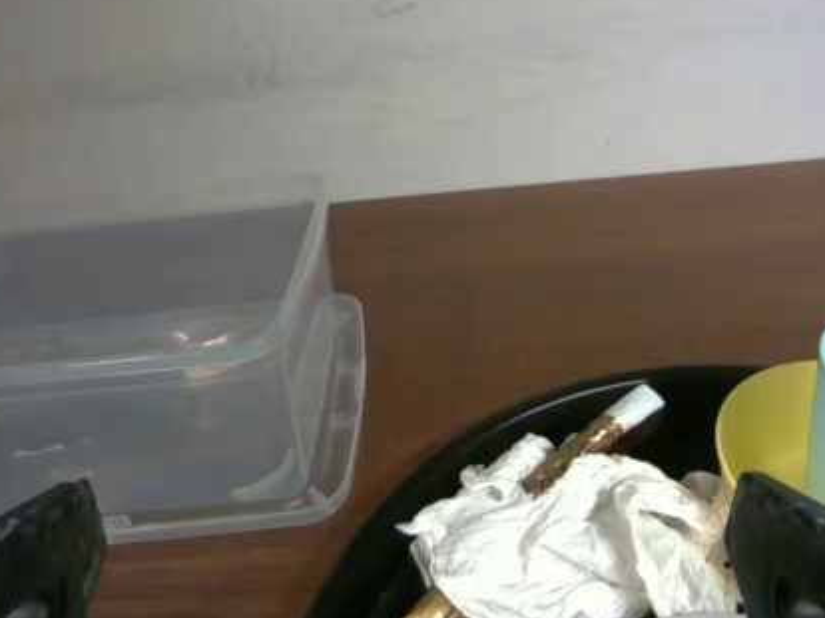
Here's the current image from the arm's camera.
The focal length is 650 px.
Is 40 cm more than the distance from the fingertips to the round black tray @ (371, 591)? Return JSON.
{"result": true}
